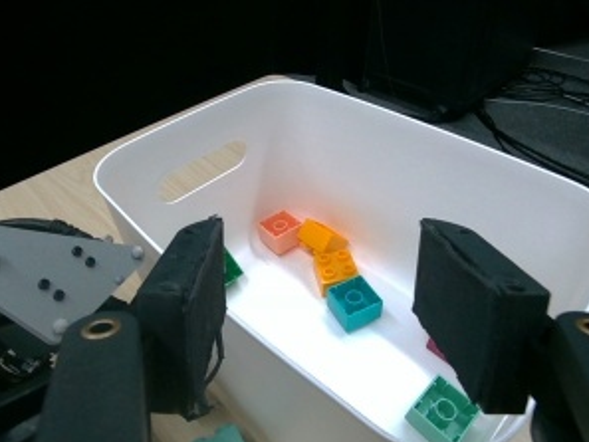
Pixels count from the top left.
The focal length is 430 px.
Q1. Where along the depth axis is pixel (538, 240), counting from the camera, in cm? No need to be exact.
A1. 26 cm, roughly.

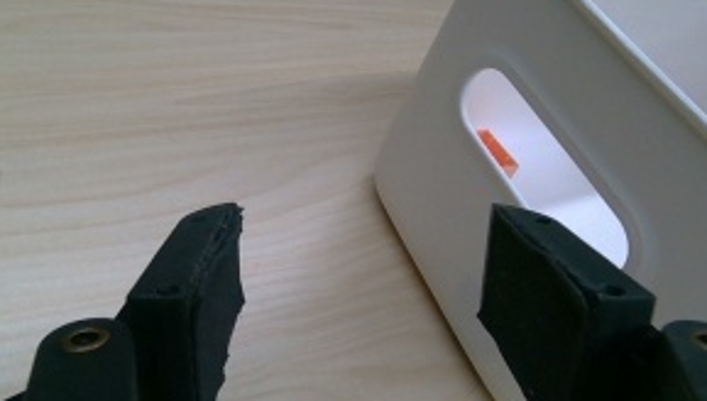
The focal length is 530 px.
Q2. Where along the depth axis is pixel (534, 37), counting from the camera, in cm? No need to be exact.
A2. 17 cm, roughly.

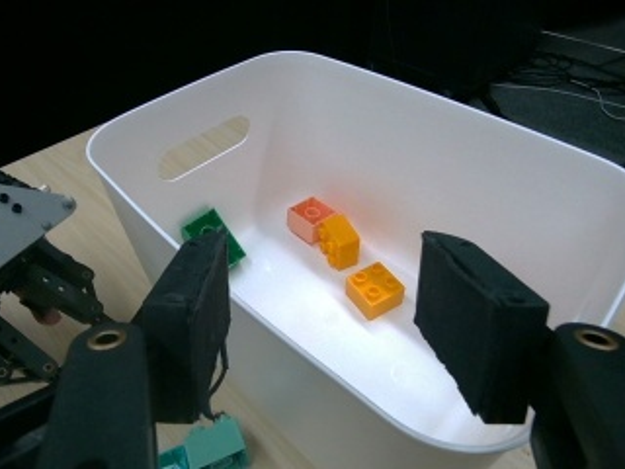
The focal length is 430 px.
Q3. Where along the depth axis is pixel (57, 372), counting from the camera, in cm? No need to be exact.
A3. 23 cm, roughly.

